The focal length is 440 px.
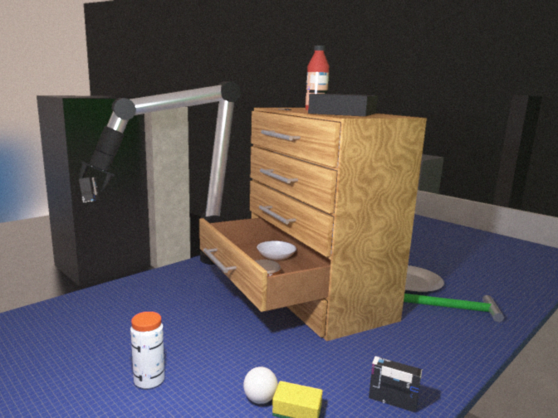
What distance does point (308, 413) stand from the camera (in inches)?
31.53

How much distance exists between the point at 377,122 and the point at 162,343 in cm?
65.8

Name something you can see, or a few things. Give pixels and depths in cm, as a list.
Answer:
- sponge (296, 401): 80.7 cm
- box (89, 189): 126.0 cm
- bowl (276, 250): 131.9 cm

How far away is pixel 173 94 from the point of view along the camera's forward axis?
4.381 feet

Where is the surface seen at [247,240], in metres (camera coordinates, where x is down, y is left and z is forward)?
(0.099, 0.102, 1.392)

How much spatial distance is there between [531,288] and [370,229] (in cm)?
73.3

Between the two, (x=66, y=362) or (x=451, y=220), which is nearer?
(x=66, y=362)

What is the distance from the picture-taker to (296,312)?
3.845ft

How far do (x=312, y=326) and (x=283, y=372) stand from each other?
0.602ft

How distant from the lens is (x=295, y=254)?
1.308 m

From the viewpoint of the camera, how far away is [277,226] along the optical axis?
1.222 m

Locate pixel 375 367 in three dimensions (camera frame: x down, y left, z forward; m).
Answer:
(0.311, -0.189, 0.862)

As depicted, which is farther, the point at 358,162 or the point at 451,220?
the point at 451,220

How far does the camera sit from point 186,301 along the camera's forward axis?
1240 mm

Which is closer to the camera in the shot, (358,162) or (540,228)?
(358,162)

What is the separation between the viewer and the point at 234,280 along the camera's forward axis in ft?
3.605

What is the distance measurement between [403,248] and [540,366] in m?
1.301

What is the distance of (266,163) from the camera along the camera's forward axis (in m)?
1.249
